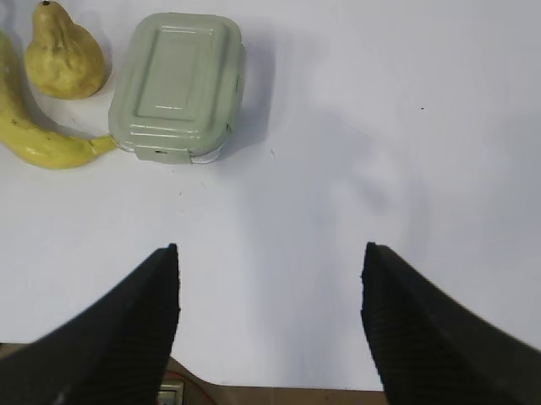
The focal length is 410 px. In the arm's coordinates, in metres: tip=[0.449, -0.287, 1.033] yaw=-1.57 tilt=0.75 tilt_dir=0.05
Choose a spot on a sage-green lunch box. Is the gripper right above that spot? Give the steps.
Sage-green lunch box: at (175, 105)
Spot straight below the gripper: (277, 306)
Error right in the image ~ -0.081 m
Error up in the image ~ 0.159 m
Image right, in the arm's axes = (cos(yaw), sin(yaw)) = (cos(-1.57), sin(-1.57)) = (0.001, -1.000)
Image up, in the arm's axes = (-sin(yaw), cos(yaw)) = (1.000, 0.001)
Move = error right * image right + error up * image up = -0.081 * (0.001, -1.000) + 0.159 * (1.000, 0.001) = (0.159, 0.081) m
Target = tip + move = (0.449, -0.287) + (0.159, 0.081) = (0.608, -0.206) m
Distance to move = sqrt(0.159**2 + 0.081**2) = 0.178 m
Lined up (within 0.02 m)? 0.178 >= 0.02, so no
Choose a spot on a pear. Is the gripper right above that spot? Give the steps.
Pear: at (64, 62)
Spot straight below the gripper: (277, 306)
Error right in the image ~ -0.185 m
Error up in the image ~ 0.210 m
Image right, in the arm's axes = (cos(yaw), sin(yaw)) = (cos(-1.57), sin(-1.57)) = (0.001, -1.000)
Image up, in the arm's axes = (-sin(yaw), cos(yaw)) = (1.000, 0.001)
Move = error right * image right + error up * image up = -0.185 * (0.001, -1.000) + 0.210 * (1.000, 0.001) = (0.210, 0.185) m
Target = tip + move = (0.449, -0.287) + (0.210, 0.185) = (0.659, -0.102) m
Distance to move = sqrt(0.210**2 + 0.185**2) = 0.280 m
Lined up (within 0.02 m)? 0.280 >= 0.02, so no
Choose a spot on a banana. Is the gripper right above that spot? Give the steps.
Banana: at (44, 148)
Spot straight below the gripper: (277, 306)
Error right in the image ~ -0.200 m
Error up in the image ~ 0.135 m
Image right, in the arm's axes = (cos(yaw), sin(yaw)) = (cos(-1.57), sin(-1.57)) = (0.001, -1.000)
Image up, in the arm's axes = (-sin(yaw), cos(yaw)) = (1.000, 0.001)
Move = error right * image right + error up * image up = -0.200 * (0.001, -1.000) + 0.135 * (1.000, 0.001) = (0.135, 0.200) m
Target = tip + move = (0.449, -0.287) + (0.135, 0.200) = (0.584, -0.087) m
Distance to move = sqrt(0.135**2 + 0.200**2) = 0.241 m
Lined up (within 0.02 m)? 0.241 >= 0.02, so no
